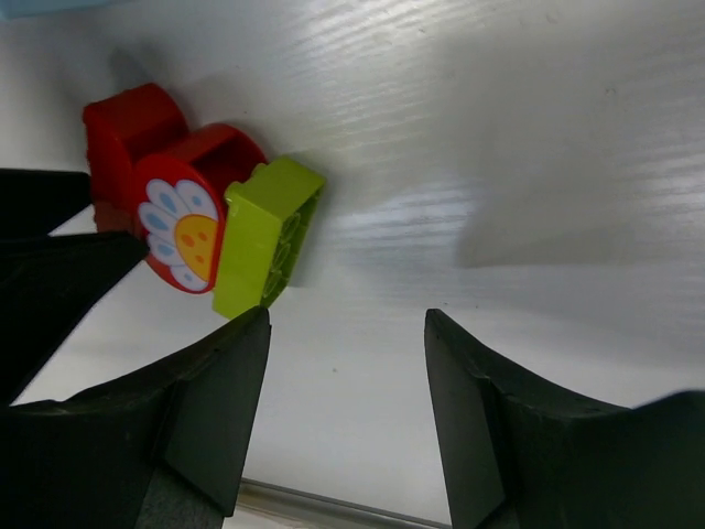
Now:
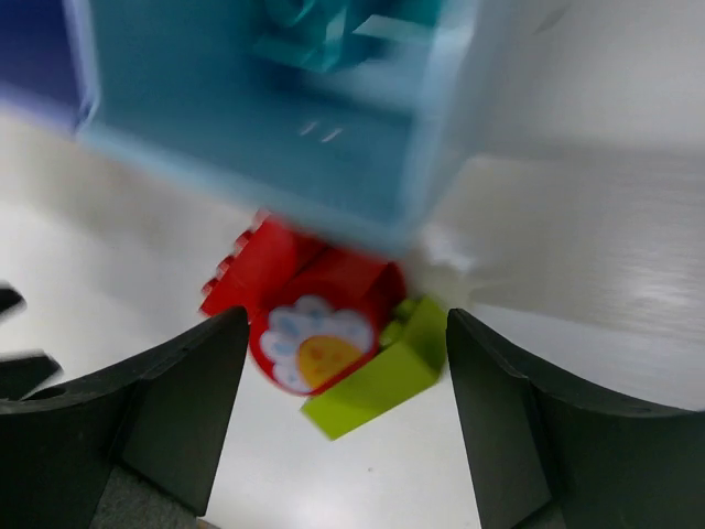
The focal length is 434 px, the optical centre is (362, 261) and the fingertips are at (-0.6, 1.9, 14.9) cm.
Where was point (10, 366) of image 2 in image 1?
out of view
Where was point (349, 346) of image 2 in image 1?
[205, 219]
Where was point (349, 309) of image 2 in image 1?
[185, 179]
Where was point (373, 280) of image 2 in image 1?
[206, 148]
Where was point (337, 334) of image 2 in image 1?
[191, 210]
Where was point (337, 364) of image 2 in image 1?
[207, 243]
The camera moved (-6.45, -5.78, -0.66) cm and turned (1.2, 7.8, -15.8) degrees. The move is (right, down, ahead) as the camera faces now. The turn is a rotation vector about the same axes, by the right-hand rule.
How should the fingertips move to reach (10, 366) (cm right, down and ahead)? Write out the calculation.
In image 1: out of view, so can't triangulate
Estimated depth ≈ 16.9 cm
Right of the camera ≈ -13.9 cm
Down from the camera ≈ 4.2 cm
From the fingertips = (right, down, depth) - fingertips = (-13.9, 4.2, 16.9) - (-0.6, 1.9, 14.9) = (-13.3, 2.3, 2.0) cm
If I closed now, would that point be between the fingertips? no
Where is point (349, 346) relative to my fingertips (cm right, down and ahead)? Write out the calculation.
In image 1: (205, 219)
Lens distortion: small
Without the rotation = (205, 219) rotated by (-1.2, -7.8, 15.8) degrees = (153, 174)
Shift in x = 153 - 349 = -196 px
Pixels from centre = 153 - 362 = -209 px
Depth = (focal length * move right - pixels from centre * move ahead) / shift = (434 * (-6.45) - (-209) * (-0.66)) / (-196) = (-2799.3 - 137.94) / (-196) = -2937.24 / (-196) = 15.0 cm
Right of the camera = (x - centre x) * depth / focal length = (349 - 362) * 15.0 / 434 = -0.4 cm
Down from the camera = (y - centre y) * depth / focal length = (346 - 261) * 15.0 / 434 = 2.9 cm
From the fingertips = (right, down, depth) - fingertips = (-0.4, 2.9, 15.0) - (-0.6, 1.9, 14.9) = (0.2, 1.0, 0.1) cm
If I closed now, would that point be between the fingertips? yes
